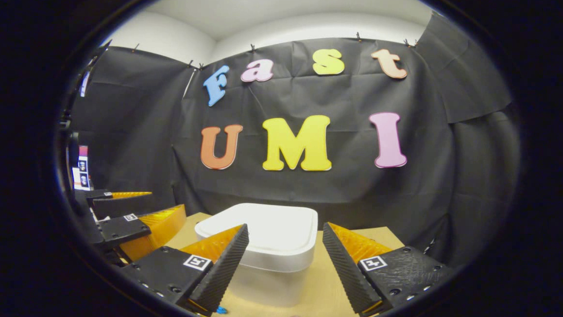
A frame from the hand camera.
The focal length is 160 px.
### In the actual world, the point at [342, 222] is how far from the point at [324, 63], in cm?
Approximately 99.9 centimeters.

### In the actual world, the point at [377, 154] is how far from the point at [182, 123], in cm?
Approximately 128.4 centimeters.

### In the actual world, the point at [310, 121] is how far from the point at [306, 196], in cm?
Approximately 41.6 centimeters.

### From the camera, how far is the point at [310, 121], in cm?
Approximately 73.3 centimeters.

